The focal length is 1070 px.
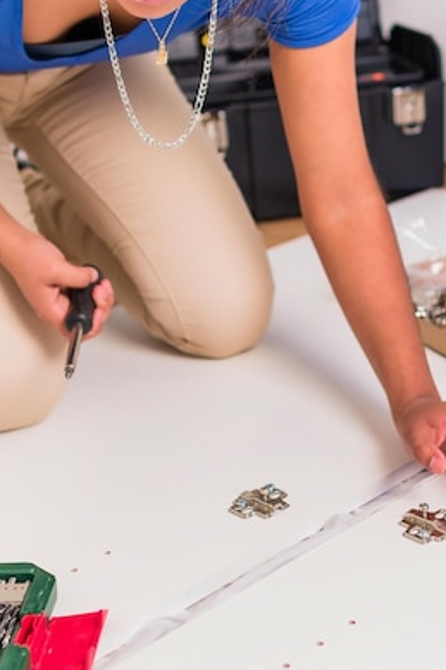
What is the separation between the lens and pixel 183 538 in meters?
1.08

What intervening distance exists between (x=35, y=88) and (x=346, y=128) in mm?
445

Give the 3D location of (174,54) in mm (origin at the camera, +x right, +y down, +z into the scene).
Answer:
(-107, -622, 2372)

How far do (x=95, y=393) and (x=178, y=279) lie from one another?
197 mm

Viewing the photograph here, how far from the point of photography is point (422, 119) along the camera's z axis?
90.2 inches

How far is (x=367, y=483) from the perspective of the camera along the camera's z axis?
1154mm

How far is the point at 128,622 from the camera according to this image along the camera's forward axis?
964 millimetres

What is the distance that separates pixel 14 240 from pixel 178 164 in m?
0.32

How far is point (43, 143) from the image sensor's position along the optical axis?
1531 mm

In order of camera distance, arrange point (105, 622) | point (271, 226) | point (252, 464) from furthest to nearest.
point (271, 226)
point (252, 464)
point (105, 622)

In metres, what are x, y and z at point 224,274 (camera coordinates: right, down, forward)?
(0.00, -0.08, 1.50)

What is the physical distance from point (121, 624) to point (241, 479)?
0.27 m

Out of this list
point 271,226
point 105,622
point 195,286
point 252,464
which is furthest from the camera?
point 271,226

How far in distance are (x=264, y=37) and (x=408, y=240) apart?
0.72 metres

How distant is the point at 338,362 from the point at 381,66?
1099mm

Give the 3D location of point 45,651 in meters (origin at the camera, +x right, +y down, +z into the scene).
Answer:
(-0.15, 0.26, 0.91)

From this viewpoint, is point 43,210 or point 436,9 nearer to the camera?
point 43,210

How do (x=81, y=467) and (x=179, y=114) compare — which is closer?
(x=81, y=467)

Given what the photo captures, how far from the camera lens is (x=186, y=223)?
1.50 meters

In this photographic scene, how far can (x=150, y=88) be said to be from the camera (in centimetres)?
153

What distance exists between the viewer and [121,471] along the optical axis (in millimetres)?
1227

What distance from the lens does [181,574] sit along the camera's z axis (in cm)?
103
